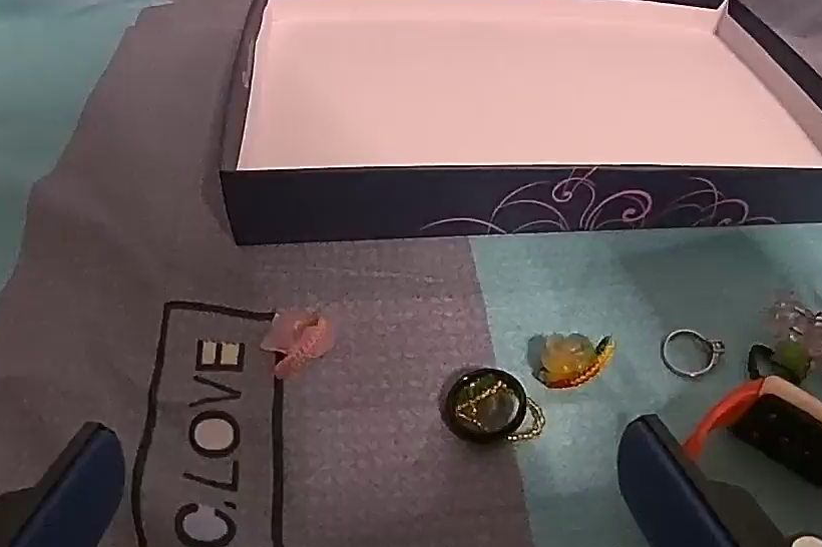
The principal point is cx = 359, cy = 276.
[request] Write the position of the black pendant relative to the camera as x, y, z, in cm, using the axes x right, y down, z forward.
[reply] (3.2, 4.2, 16.3)
